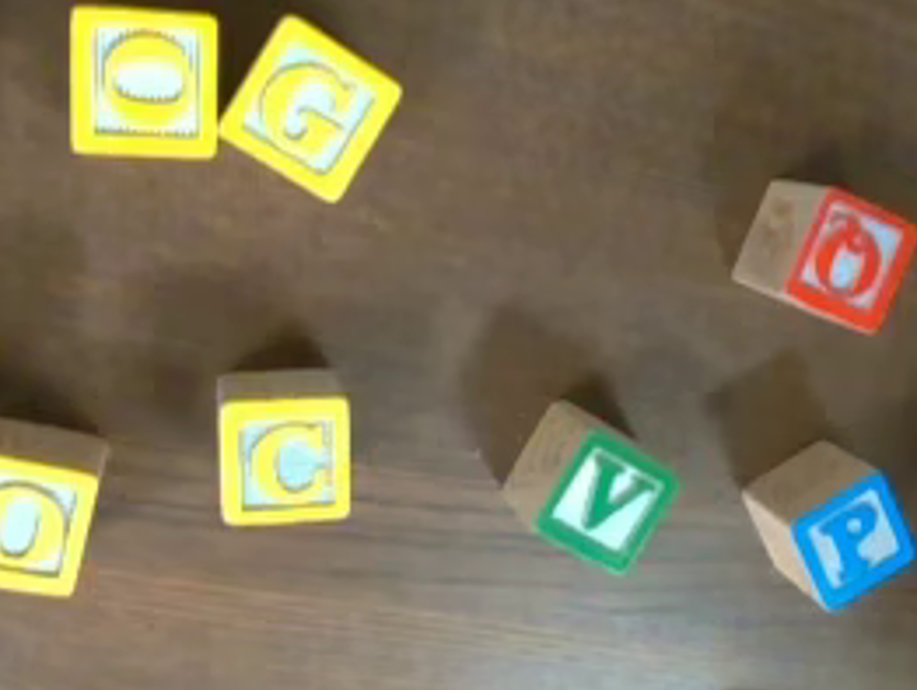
<question>If a scanner bar swept this photo starting at its right side, which would it pass over sooner, the yellow cube near (x=316, y=103) or the green-bordered cube near (x=596, y=488)?</question>
<answer>the green-bordered cube</answer>
<question>If the image is covered over from the top downward, is the yellow cube near (x=316, y=103) hidden before the green-bordered cube near (x=596, y=488)?</question>
<answer>yes</answer>
<question>If a scanner read this picture from top to bottom, which of the green-bordered cube near (x=596, y=488) or the yellow cube near (x=316, y=103) would get scanned last?</question>
<answer>the green-bordered cube</answer>
<question>Counting sideways only, which of the yellow cube near (x=316, y=103) or the green-bordered cube near (x=596, y=488) sits farther from the left side of the frame?</question>
<answer>the green-bordered cube</answer>
